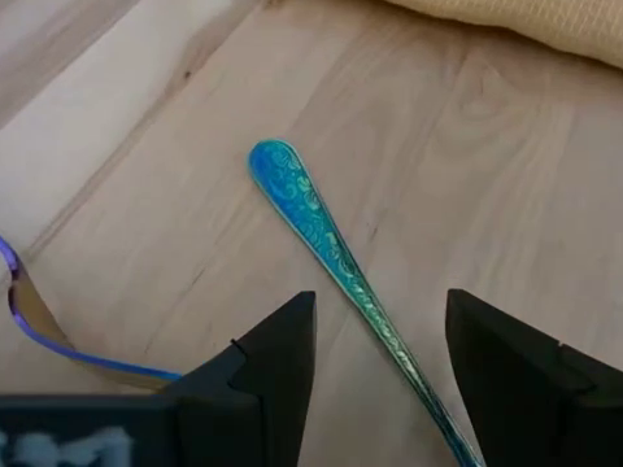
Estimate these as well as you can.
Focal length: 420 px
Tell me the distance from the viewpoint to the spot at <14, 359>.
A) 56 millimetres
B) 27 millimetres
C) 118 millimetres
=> C
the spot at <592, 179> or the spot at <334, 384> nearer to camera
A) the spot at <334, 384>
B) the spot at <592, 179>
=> A
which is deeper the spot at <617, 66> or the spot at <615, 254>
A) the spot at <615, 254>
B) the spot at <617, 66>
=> B
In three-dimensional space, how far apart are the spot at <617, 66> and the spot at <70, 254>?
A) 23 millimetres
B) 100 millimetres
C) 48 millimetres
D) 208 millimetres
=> D
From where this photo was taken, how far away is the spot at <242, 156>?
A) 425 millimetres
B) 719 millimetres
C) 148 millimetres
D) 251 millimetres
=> C
